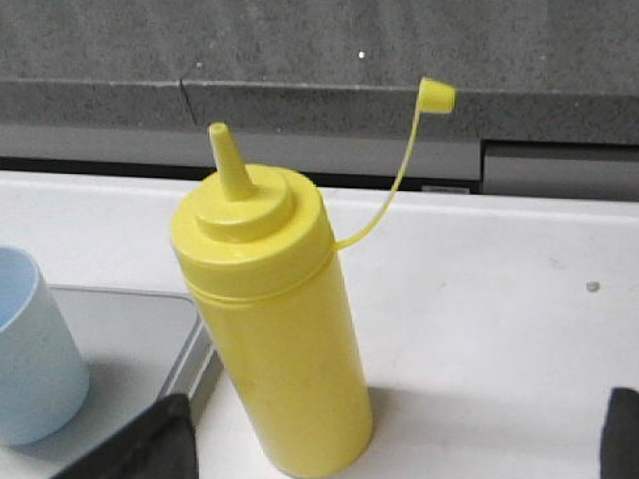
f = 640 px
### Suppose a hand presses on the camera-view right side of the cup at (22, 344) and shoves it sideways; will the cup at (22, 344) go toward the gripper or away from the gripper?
away from the gripper

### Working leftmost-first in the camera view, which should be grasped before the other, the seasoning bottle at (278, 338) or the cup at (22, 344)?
the cup

